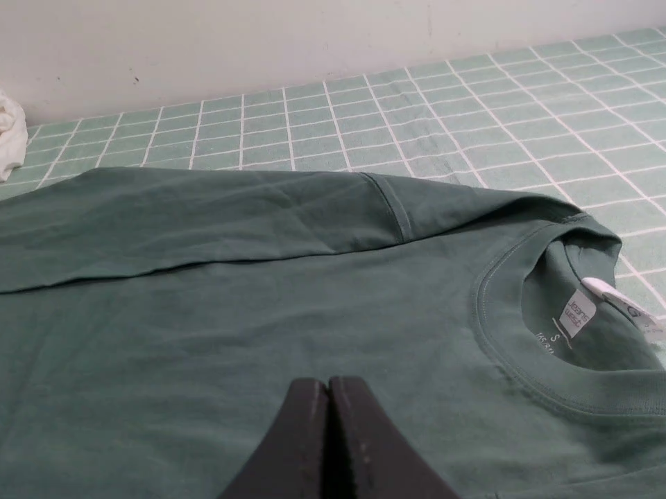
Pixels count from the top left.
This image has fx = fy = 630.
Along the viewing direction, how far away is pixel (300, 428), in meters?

About 0.093 meters

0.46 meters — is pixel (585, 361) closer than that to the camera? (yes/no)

Yes

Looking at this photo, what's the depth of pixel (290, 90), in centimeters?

About 73.1 centimeters

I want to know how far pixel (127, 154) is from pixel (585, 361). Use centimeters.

About 47.4 centimeters

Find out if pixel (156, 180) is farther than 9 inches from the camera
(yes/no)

Yes

